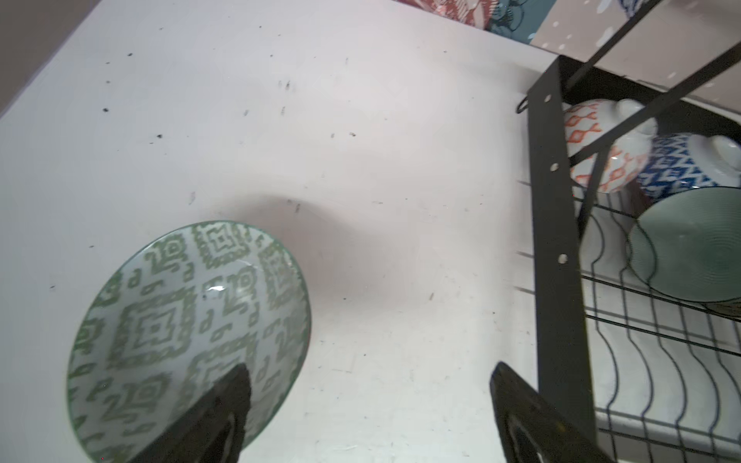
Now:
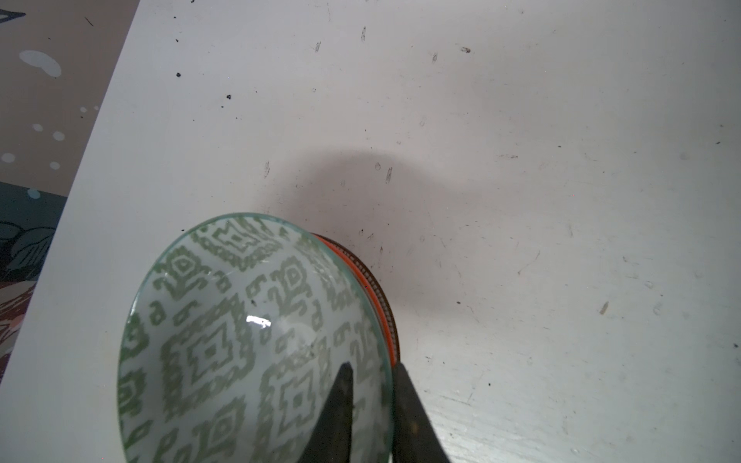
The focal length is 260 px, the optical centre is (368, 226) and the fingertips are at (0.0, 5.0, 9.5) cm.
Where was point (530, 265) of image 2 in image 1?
[390, 271]
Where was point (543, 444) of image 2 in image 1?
[398, 391]
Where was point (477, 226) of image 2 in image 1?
[359, 246]
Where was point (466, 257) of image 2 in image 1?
[350, 266]
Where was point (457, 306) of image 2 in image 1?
[343, 301]
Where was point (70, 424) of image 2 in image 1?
out of view
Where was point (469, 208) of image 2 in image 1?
[353, 234]
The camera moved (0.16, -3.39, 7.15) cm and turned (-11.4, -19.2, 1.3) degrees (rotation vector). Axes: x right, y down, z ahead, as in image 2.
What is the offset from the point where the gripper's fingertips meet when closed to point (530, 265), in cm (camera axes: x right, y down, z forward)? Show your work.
Match in image 1: (390, 271)
Lens distortion: small
Without the rotation = (390, 271) rotated by (11.4, 19.2, -1.3) degrees = (484, 218)
Shift in y = 218 − 265 = -47 px
Pixels from centre = 218 − 226 = -8 px
Depth = (focal length × move down − pixels from centre × move ahead) ÷ shift = (260 × (-3.39) − (-8) × 7.15) ÷ (-47) = (-881.4 − (-57.2)) ÷ (-47) = -824.2 ÷ (-47) = 17.5 cm
Right of the camera = (x − centre x) × depth ÷ focal length = (530 − 368) × 17.5 ÷ 260 = 10.9 cm
Down from the camera = (y − centre y) × depth ÷ focal length = (265 − 226) × 17.5 ÷ 260 = 2.6 cm
From the fingertips = (right, down, depth) − fingertips = (10.9, 2.6, 17.5) − (0.0, 5.0, 9.5) = (10.9, -2.4, 8.0) cm
If I closed now, would that point be between the fingertips? no
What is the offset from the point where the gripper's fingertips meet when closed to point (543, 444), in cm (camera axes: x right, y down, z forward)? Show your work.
Match in image 1: (398, 391)
Lens distortion: small
Without the rotation = (398, 391) rotated by (11.4, 19.2, -1.3) degrees = (489, 336)
Shift in y = 336 − 444 = -108 px
Pixels from centre = 336 − 226 = 110 px
Depth = (focal length × move down − pixels from centre × move ahead) ÷ shift = (260 × (-3.39) − 110 × 7.15) ÷ (-108) = (-881.4 − 786.5) ÷ (-108) = -1667.9 ÷ (-108) = 15.4 cm
Right of the camera ≈ 10.3 cm
Down from the camera ≈ 12.1 cm
From the fingertips = (right, down, depth) − fingertips = (10.3, 12.1, 15.4) − (0.0, 5.0, 9.5) = (10.3, 7.1, 5.9) cm
If I closed now, would that point be between the fingertips? no
